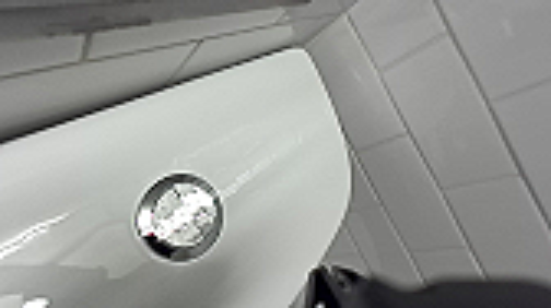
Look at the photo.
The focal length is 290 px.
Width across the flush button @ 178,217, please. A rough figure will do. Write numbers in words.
five centimetres
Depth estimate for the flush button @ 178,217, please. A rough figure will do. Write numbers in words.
twenty centimetres
